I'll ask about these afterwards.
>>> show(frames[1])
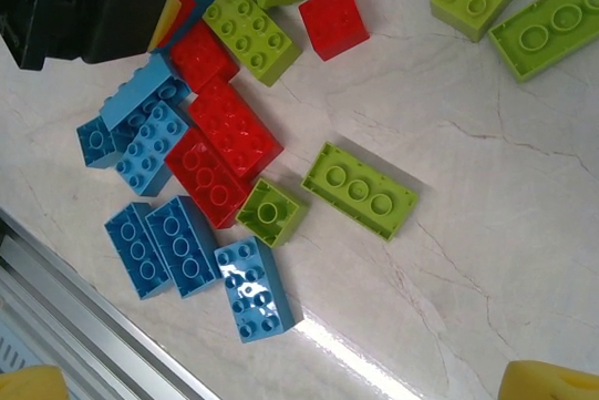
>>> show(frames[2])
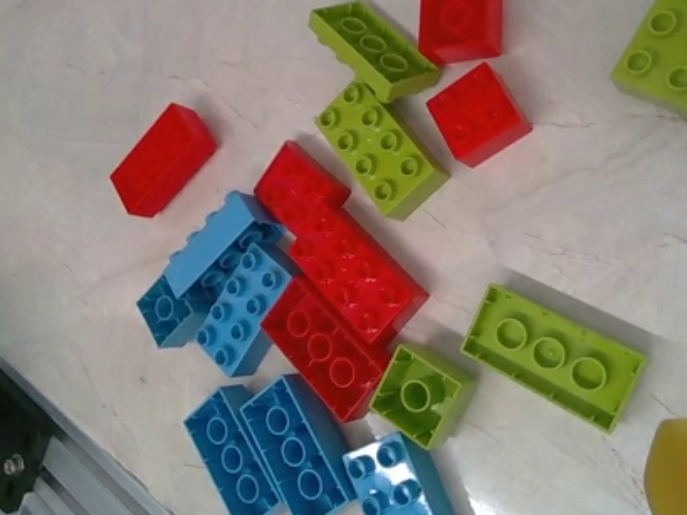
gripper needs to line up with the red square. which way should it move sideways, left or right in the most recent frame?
right

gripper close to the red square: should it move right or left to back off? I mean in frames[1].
right

